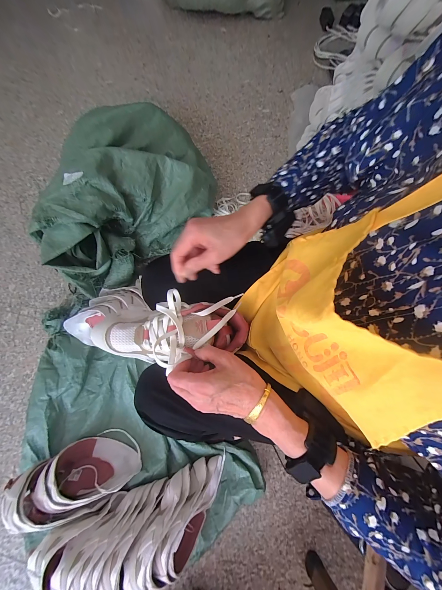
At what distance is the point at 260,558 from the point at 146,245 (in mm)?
1037

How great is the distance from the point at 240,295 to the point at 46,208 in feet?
2.143

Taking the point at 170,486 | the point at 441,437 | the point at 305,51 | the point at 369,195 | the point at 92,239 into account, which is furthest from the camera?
the point at 305,51

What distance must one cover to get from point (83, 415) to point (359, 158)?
94.2 centimetres

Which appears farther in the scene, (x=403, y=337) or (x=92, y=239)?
(x=92, y=239)

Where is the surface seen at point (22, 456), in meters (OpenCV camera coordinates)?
(-0.621, 0.505, 0.673)

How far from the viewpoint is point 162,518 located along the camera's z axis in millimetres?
536

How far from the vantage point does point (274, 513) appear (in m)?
0.642

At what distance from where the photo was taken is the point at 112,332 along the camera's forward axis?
0.341m

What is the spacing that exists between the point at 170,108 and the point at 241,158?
41.5 cm

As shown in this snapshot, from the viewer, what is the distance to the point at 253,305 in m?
0.378

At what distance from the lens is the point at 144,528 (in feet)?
1.743

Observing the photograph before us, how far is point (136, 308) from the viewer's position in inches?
26.26

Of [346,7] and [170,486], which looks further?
[346,7]

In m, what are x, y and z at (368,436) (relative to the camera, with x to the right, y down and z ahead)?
(0.148, 0.143, 0.217)

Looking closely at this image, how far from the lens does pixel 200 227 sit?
1.005 ft

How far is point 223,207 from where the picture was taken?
34.60 inches

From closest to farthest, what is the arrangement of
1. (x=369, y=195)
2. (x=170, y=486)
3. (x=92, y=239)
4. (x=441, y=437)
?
(x=441, y=437), (x=369, y=195), (x=170, y=486), (x=92, y=239)

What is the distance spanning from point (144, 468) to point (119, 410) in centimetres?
18.4

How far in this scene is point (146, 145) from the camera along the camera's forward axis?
69.9 centimetres

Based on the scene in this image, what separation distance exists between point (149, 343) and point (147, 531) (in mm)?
539

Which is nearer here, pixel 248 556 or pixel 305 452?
pixel 305 452

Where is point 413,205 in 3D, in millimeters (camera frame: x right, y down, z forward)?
(147, -69, 165)
